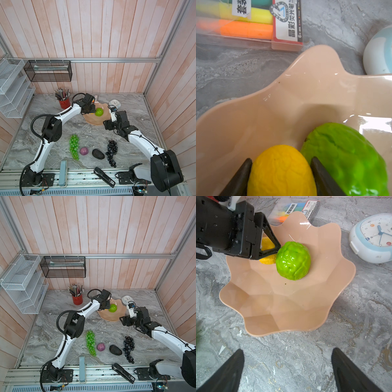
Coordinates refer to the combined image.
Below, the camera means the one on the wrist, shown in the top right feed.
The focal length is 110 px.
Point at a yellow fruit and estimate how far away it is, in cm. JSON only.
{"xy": [279, 172], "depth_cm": 6.9}
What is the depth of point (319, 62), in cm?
9.3
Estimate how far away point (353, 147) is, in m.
0.09
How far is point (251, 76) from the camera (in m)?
0.14
